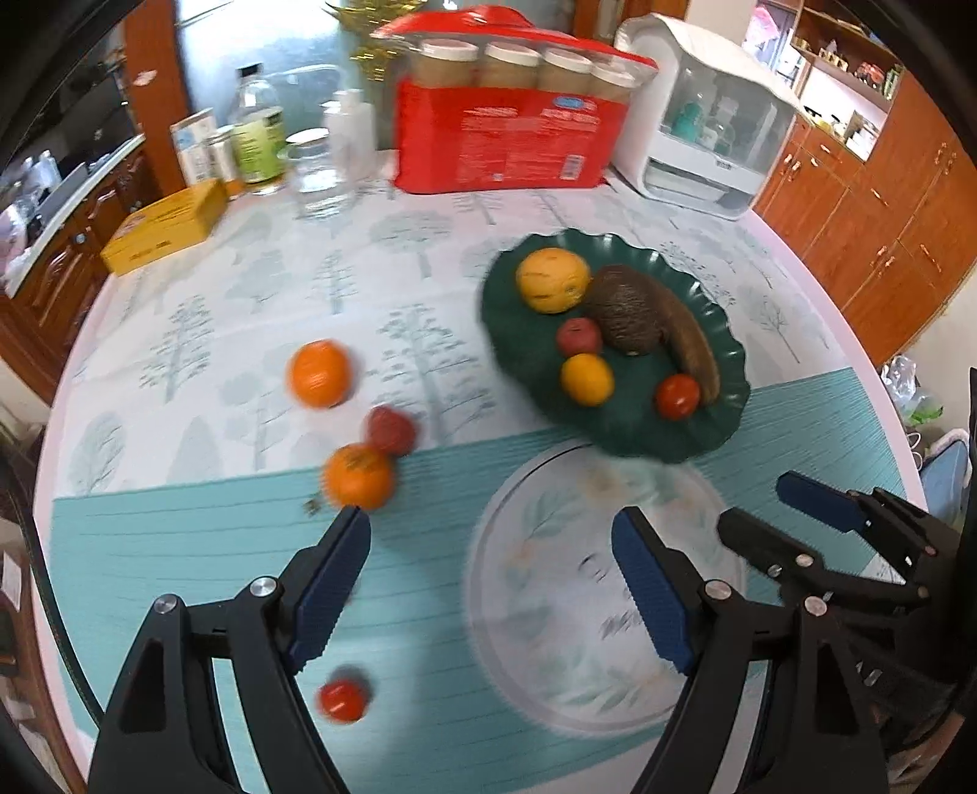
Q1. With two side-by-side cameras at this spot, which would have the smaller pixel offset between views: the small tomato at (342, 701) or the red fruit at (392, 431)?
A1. the red fruit

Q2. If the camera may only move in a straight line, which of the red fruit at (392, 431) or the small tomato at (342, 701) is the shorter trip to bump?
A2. the small tomato

